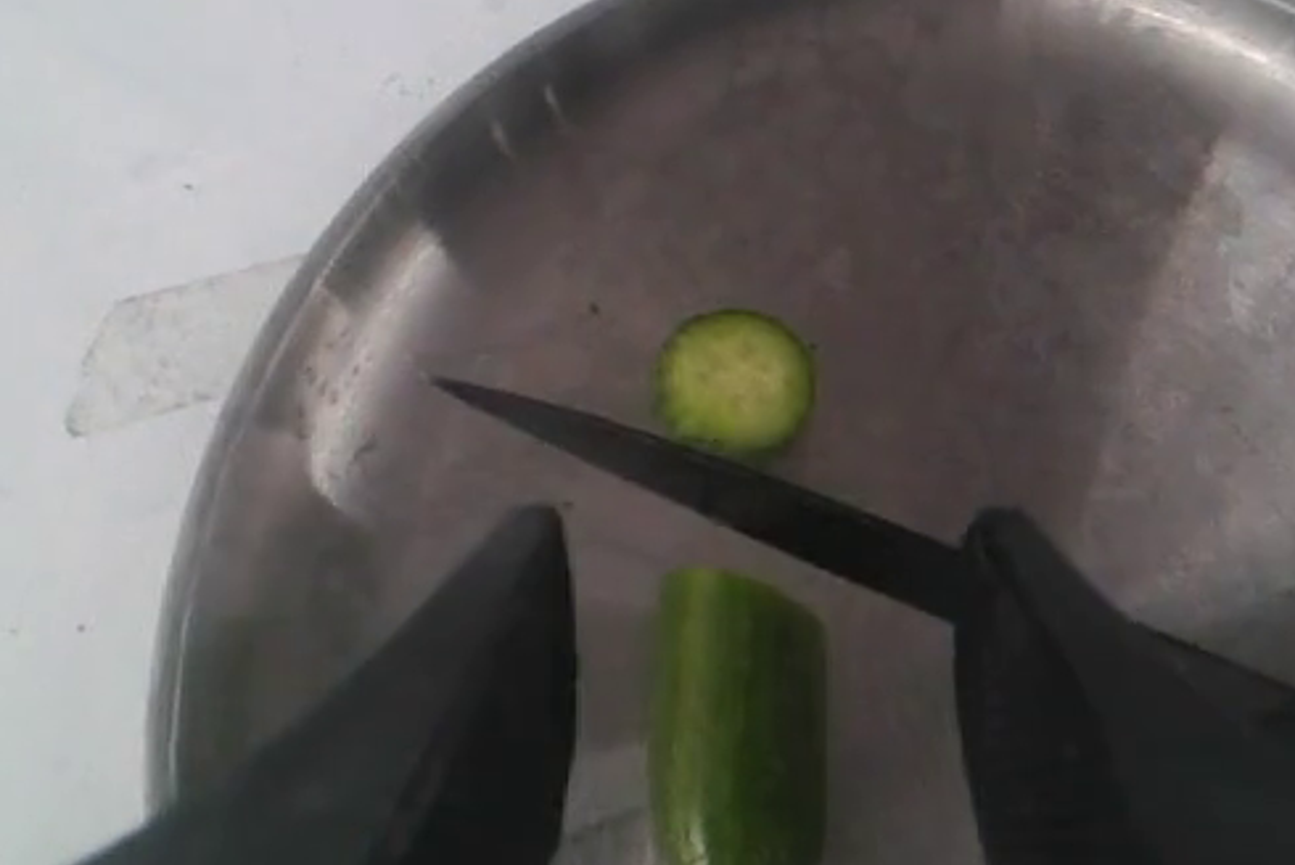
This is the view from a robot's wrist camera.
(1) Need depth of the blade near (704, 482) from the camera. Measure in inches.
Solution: 8.1 inches
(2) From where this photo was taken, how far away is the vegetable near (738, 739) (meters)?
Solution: 0.170 meters
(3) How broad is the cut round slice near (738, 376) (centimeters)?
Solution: 2.5 centimeters
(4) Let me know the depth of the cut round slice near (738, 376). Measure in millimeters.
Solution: 199 millimeters
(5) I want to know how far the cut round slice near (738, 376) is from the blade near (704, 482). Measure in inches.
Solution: 0.8 inches
